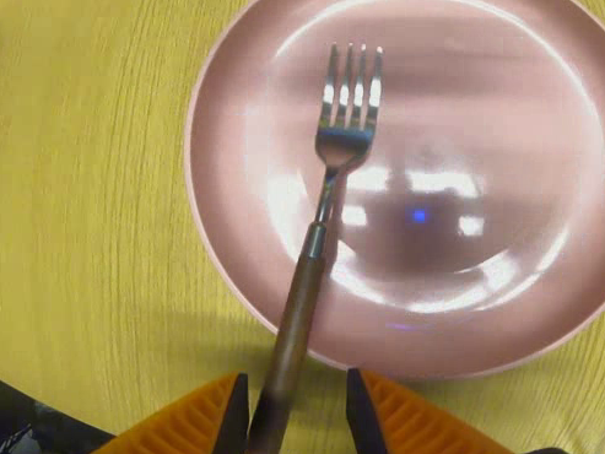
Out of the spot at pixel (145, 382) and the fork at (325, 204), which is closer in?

It looks like the fork at (325, 204) is nearer.

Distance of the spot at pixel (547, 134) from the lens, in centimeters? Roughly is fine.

It's 14 cm away.

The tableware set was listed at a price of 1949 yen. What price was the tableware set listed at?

The tableware set was listed at 1949 yen.

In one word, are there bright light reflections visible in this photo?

Yes

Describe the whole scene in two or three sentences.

A fork with metal tines and a dark brown handle rests across a glossy pink plate on a yellow wood-grain surface. Two orange and black gripper fingers reach in from the bottom edge, on either side of the fork's handle.

